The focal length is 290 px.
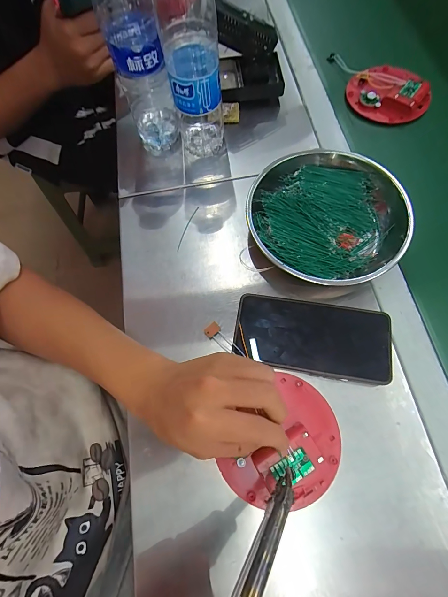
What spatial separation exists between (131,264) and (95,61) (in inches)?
15.98

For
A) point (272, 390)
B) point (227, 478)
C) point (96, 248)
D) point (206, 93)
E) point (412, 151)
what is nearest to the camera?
point (272, 390)

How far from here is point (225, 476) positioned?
27.6 centimetres

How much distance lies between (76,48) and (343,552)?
76.5 centimetres

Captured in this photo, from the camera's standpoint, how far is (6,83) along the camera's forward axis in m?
0.540

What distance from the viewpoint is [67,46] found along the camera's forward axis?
0.482m

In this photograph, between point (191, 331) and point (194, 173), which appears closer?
point (191, 331)

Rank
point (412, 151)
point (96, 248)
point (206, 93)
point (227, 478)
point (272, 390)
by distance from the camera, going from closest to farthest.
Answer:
point (272, 390)
point (227, 478)
point (206, 93)
point (412, 151)
point (96, 248)

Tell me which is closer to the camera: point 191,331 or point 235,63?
point 191,331

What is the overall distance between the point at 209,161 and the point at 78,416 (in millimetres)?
405

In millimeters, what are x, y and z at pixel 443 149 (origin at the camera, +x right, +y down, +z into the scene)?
(334, -227, 436)

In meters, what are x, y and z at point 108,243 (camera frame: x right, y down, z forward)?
(-0.481, -0.227, 1.191)

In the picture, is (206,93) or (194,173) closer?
(206,93)

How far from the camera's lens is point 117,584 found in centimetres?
35.3

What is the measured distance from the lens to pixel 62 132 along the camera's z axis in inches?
25.78

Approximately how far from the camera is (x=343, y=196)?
0.367 m

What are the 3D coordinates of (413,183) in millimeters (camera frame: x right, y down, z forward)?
(307, -187, 465)

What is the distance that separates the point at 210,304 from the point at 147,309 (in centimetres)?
8.0

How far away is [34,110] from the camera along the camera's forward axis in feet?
2.015

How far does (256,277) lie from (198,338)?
10.8 cm

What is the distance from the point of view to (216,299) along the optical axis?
1.169 ft

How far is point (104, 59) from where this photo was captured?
494mm

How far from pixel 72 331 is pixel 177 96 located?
304mm
